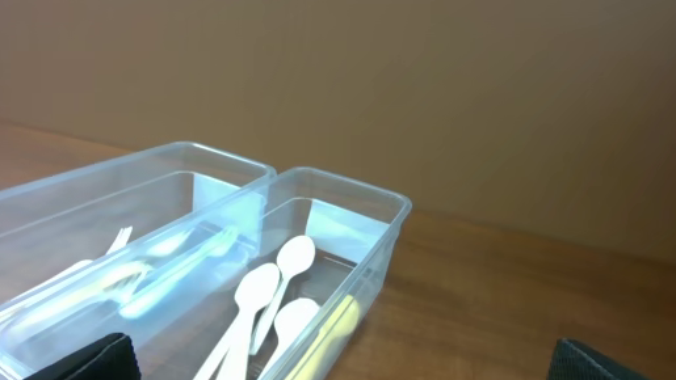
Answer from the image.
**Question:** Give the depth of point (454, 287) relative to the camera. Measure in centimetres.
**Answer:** about 45.7 cm

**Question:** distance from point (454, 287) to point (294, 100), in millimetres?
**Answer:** about 333 mm

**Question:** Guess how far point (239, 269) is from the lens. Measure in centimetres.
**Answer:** about 42.3 cm

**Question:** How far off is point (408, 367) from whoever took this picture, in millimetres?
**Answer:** about 343 mm

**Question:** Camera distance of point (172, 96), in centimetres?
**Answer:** about 64.8 cm

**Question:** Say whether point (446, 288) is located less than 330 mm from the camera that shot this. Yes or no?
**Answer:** no

